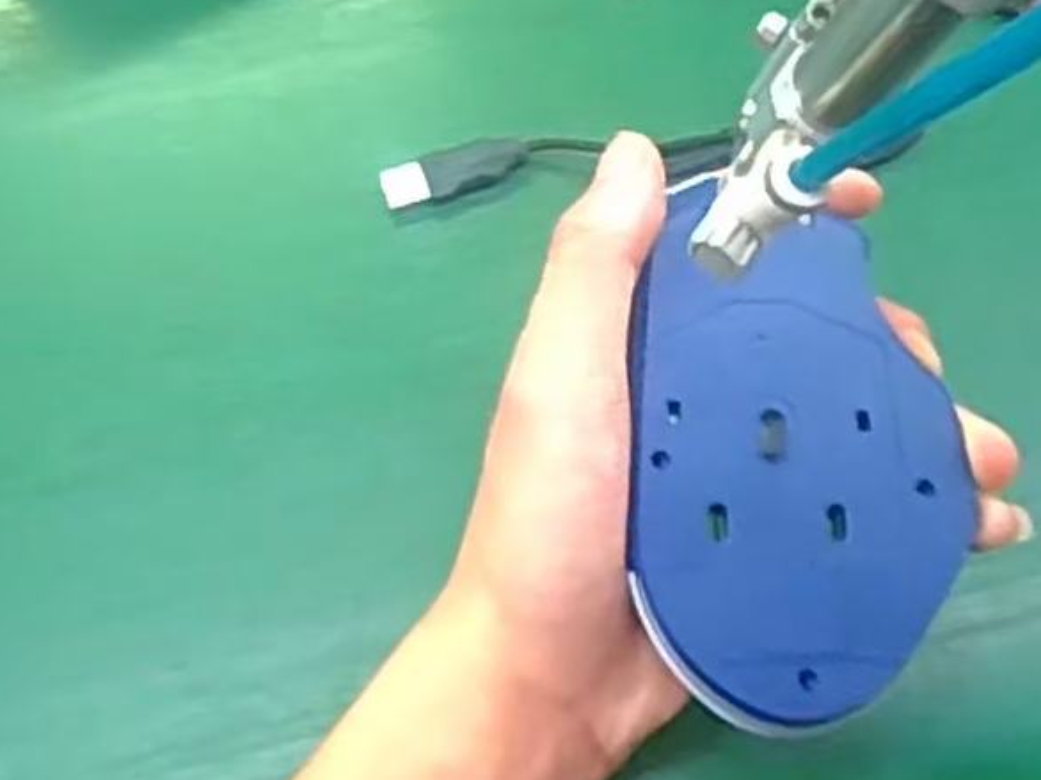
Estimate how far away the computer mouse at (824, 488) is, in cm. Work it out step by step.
Endpoints: (807, 213), (807, 732)
Physical span ≈ 11.7 cm
Span in the image = 732 - 213 = 519 px
Focal length ≈ 1270 px
Depth = focal length * physical span / span in the image = 1270 * 11.7 / 519 = 28.6 cm
